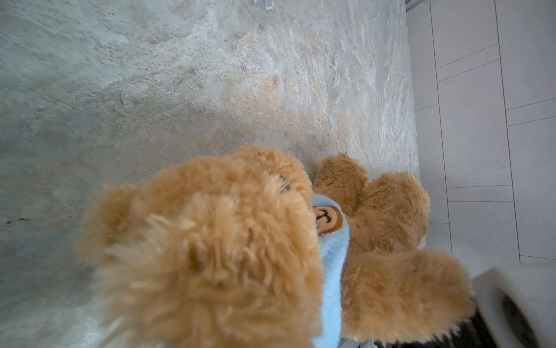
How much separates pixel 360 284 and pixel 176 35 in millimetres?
234

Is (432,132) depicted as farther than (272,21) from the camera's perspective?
Yes

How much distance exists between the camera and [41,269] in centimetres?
11.7

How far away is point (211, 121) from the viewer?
0.618 ft

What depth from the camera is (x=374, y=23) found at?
439 millimetres

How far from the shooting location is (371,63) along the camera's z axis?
416 mm

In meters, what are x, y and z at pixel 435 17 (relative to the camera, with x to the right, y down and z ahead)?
(0.504, -0.472, 0.586)

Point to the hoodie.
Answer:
(331,264)

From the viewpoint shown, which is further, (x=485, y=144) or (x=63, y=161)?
(x=485, y=144)

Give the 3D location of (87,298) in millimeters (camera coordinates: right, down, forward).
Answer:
(-120, 70, 129)

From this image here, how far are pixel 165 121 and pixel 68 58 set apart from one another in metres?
0.065

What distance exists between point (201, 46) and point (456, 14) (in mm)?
772

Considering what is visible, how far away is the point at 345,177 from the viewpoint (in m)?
0.227

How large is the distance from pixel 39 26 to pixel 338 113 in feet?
1.093

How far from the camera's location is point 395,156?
46.9cm

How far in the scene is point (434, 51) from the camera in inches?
23.22

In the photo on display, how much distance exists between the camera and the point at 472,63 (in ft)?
1.745
